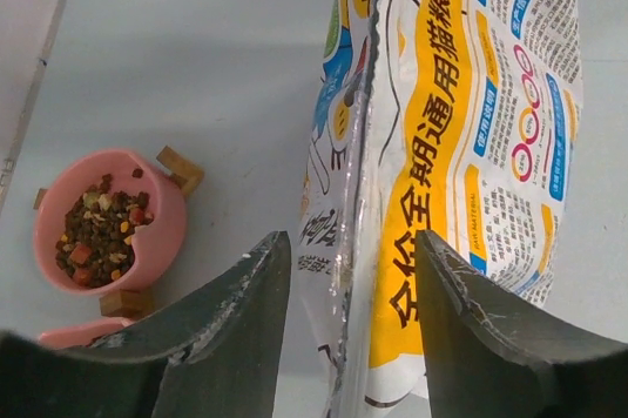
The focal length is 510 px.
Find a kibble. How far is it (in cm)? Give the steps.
Position in the image: (94, 251)
Edge pixels: (76, 283), (123, 192)
Apparent span = sqrt((123 - 76)^2 + (283 - 192)^2) = 102 px
True span: about 8.7 cm
Distance = focal length * true span / apparent span = 510 * 8.7 / 102 = 43.5 cm
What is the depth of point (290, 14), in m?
0.517
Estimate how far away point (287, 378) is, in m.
0.400
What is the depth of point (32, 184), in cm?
53.3
